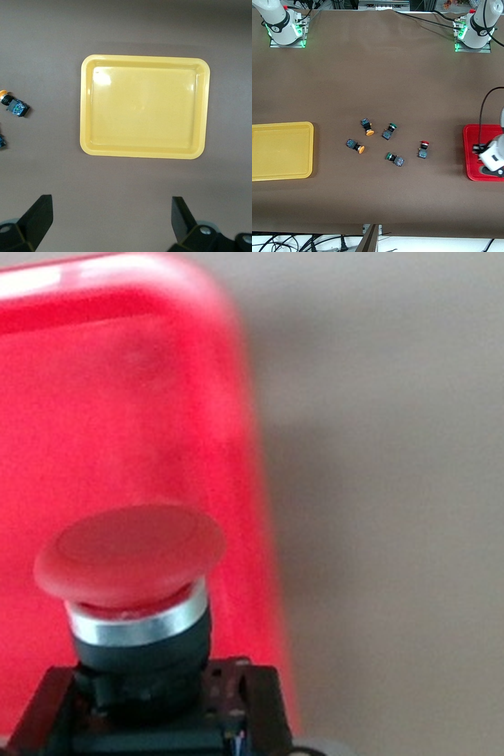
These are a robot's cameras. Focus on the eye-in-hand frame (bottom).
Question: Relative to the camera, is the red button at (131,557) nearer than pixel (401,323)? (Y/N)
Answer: Y

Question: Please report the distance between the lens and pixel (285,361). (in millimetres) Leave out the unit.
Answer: 278

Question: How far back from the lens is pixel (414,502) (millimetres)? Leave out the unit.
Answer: 302

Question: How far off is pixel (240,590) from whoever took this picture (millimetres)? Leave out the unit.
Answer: 278

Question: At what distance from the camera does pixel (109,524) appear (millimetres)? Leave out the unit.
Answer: 155

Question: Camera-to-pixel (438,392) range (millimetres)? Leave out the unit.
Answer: 287

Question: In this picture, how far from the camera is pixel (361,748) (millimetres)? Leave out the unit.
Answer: 339

